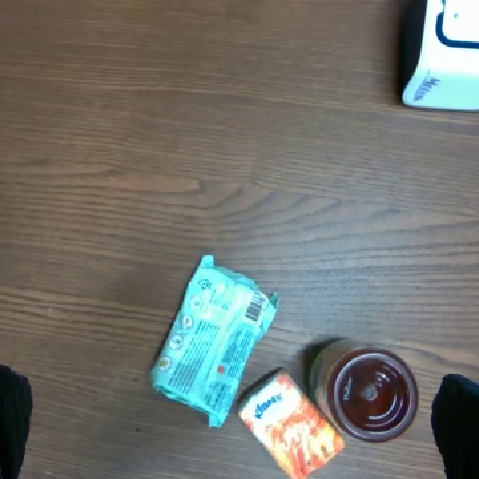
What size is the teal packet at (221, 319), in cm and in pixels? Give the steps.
Actual span ≈ 11.4 cm
Edges: (183, 402), (243, 275)
Apparent span = sqrt((243 - 183)^2 + (402 - 275)^2) = 140 px
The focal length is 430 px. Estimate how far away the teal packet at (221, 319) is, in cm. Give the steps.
Depth = focal length * actual span / apparent span = 430 * 11.4 / 140 = 35.0 cm
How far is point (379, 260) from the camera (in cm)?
39.3
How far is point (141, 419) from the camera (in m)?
0.372
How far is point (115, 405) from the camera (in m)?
0.374
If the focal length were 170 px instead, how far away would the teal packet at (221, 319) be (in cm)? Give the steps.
Depth = focal length * actual span / apparent span = 170 * 11.4 / 140 = 13.8 cm
